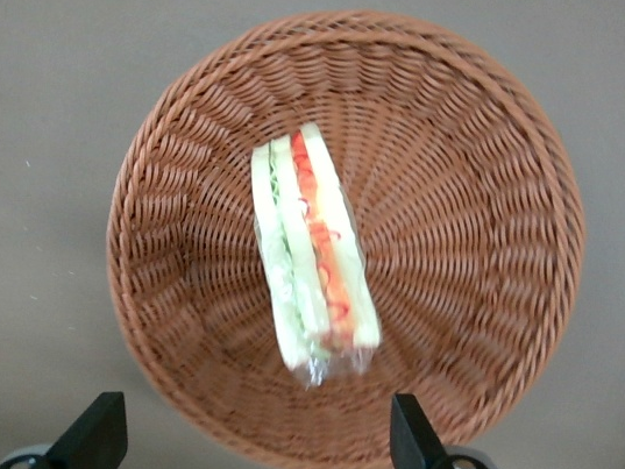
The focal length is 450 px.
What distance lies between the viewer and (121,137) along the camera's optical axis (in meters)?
0.316

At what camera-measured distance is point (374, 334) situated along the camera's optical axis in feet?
0.694

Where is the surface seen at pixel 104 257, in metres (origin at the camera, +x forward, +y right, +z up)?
(0.327, -0.154, -0.017)

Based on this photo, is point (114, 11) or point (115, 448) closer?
point (115, 448)

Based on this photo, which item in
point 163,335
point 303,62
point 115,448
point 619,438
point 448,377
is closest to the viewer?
point 115,448

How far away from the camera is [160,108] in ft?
0.855

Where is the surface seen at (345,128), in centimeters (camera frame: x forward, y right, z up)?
(30.6, 2.1, 7.0)

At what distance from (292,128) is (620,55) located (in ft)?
0.744

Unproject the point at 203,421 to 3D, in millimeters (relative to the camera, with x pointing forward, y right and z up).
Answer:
(290, -72, -124)

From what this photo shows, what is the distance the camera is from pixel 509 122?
0.893ft

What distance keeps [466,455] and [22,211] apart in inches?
13.20

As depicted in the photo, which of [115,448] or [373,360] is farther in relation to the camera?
[373,360]

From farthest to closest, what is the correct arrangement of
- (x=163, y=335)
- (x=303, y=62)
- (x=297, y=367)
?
(x=163, y=335), (x=303, y=62), (x=297, y=367)

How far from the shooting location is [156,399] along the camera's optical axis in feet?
1.124

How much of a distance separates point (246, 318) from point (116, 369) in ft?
0.372

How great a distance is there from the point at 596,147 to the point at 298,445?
29.4 centimetres

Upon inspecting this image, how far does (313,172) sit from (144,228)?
0.377 feet

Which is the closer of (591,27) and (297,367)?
(297,367)

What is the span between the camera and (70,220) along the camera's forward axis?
1.058 ft

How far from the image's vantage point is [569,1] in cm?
31.2

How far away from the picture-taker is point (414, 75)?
27.8cm

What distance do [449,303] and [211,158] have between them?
0.196 metres

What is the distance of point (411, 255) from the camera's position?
12.55 inches
